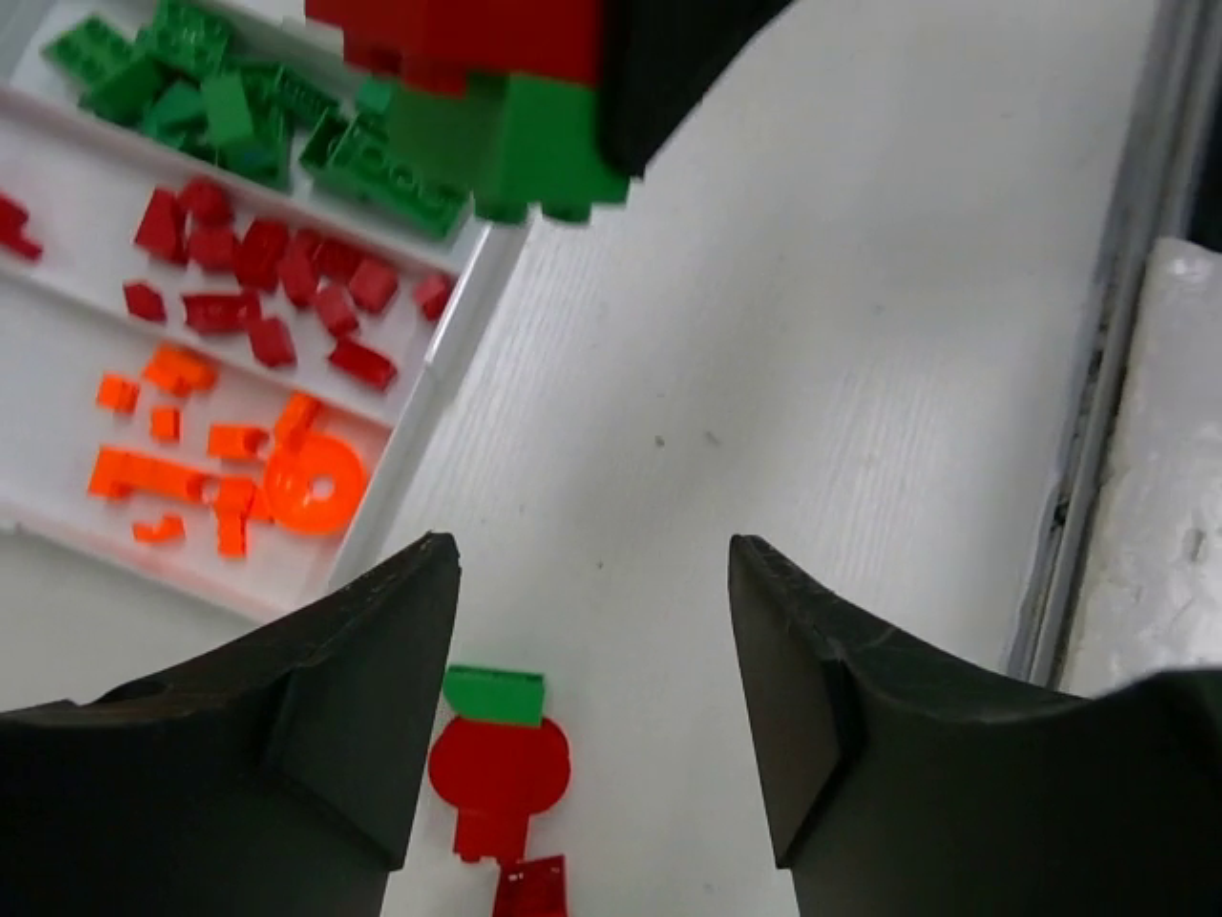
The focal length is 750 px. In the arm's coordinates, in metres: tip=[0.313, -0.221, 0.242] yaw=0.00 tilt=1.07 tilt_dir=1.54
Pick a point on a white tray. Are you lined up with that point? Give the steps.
White tray: pixel (83, 172)
Spot straight below the gripper: (577, 584)
Offset right in the picture ≈ -0.251 m
Offset up in the picture ≈ 0.205 m
Picture right, in the arm's axes = (cos(yaw), sin(yaw)) = (cos(0.00), sin(0.00)) = (1.000, 0.000)
Picture up, in the arm's axes = (-sin(yaw), cos(yaw)) = (0.000, 1.000)
Move = offset right · picture right + offset up · picture up = -0.251 · (1.000, 0.000) + 0.205 · (0.000, 1.000) = (-0.251, 0.205) m
New position = tip + move = (0.313, -0.221) + (-0.251, 0.205) = (0.062, -0.016) m
Length of the move = √((-0.251)² + 0.205²) = 0.324 m
Lined up (within 0.02 m)? 0.324 ≥ 0.02, so no
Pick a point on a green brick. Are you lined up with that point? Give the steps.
Green brick: pixel (489, 696)
Spot straight below the gripper: (577, 584)
Offset right in the picture ≈ -0.039 m
Offset up in the picture ≈ -0.050 m
Picture right, in the arm's axes = (cos(yaw), sin(yaw)) = (cos(0.00), sin(0.00)) = (1.000, 0.000)
Picture up, in the arm's axes = (-sin(yaw), cos(yaw)) = (0.000, 1.000)
Move = offset right · picture right + offset up · picture up = -0.039 · (1.000, 0.000) + (-0.050) · (0.000, 1.000) = (-0.039, -0.050) m
New position = tip + move = (0.313, -0.221) + (-0.039, -0.050) = (0.274, -0.271) m
Length of the move = √((-0.039)² + (-0.050)²) = 0.063 m
Lined up (within 0.02 m)? 0.063 ≥ 0.02, so no
